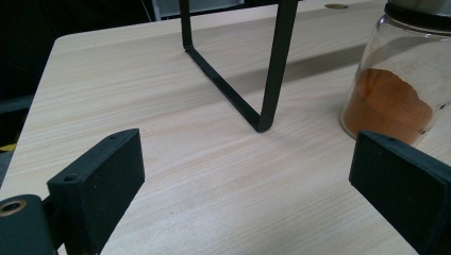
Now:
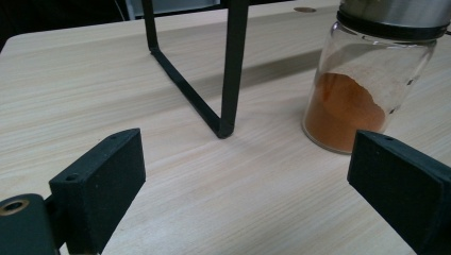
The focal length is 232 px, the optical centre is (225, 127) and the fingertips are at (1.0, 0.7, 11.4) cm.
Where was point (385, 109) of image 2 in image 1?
[433, 105]
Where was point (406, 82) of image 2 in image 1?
out of view
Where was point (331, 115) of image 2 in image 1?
[374, 110]
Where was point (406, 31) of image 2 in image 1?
out of view
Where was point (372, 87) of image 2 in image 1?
[417, 83]
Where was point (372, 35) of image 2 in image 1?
[426, 28]
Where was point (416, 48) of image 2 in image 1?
out of view
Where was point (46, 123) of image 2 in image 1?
[93, 115]
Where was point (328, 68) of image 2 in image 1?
[371, 63]
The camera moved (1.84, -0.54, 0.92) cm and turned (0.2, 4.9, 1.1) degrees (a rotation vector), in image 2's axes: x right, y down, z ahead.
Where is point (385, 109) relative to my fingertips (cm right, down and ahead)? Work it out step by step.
Same point in image 1: (433, 105)
Lens distortion: small
With the camera's turn undone = (433, 105) rotated by (-0.2, -4.9, -1.1) degrees = (399, 104)
Disparity in x = 399 - 385 = 14 px
Pixels from centre = 399 - 225 = 174 px
Depth = (focal length · move right - pixels from centre · move ahead) / disparity = (232 · 1.84 - 174 · 0.92) / 14 = (426.88 - 160.08) / 14 = 266.8 / 14 = 19.1 cm
Right of the camera = (x - centre x) · depth / focal length = (385 - 225) · 19.1 / 232 = 13.2 cm
Down from the camera = (y - centre y) · depth / focal length = (109 - 127) · 19.1 / 232 = -1.5 cm
From the fingertips = (right, down, depth) - fingertips = (13.2, -1.5, 19.1) - (1.0, 0.7, 11.4) = (12.2, -2.2, 7.7) cm
Would closing now pinch that exact spot? no
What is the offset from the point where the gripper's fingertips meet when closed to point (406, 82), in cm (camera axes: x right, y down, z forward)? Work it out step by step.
Same point in image 1: out of view, so can't triangulate
Estimated depth ≈ 17.3 cm
Right of the camera ≈ 13.7 cm
Down from the camera ≈ -3.4 cm
From the fingertips = (right, down, depth) - fingertips = (13.7, -3.4, 17.3) - (1.0, 0.7, 11.4) = (12.7, -4.1, 5.9) cm
Would closing now pinch that exact spot? no
